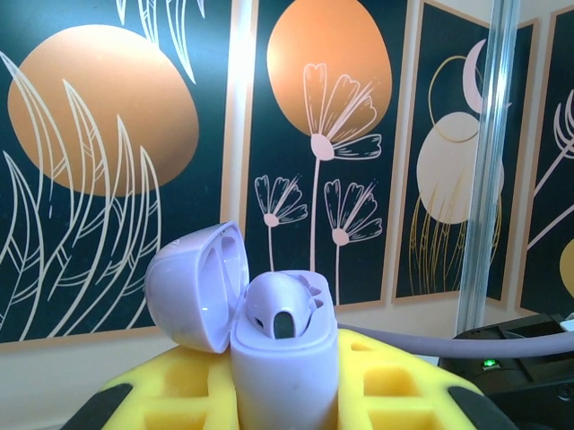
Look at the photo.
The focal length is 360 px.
Given a 3.2 centimeters finger opening, is the earbud at (280,305) too wide?
(A) No
(B) Yes
A
Tell me the move, in the camera's own directions (left/right, up/down, forward/back), that brings the lid at (198,275) to where the earbud at (280,305) is. [cm]
Right: 1.5 centimeters, down: 0.5 centimeters, back: 0.1 centimeters.
